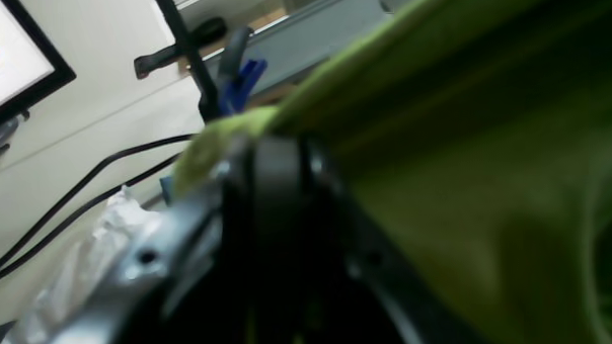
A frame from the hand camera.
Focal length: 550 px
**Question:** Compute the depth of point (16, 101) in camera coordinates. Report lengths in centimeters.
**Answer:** 40.7 cm

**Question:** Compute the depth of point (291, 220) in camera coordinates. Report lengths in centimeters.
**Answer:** 10.0 cm

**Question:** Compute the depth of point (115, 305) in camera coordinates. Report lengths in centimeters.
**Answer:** 7.3 cm

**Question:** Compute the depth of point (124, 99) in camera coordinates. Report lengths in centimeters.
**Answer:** 67.8 cm

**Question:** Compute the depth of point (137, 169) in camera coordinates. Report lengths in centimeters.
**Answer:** 60.0 cm

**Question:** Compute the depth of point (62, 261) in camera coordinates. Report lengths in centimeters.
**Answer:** 54.5 cm

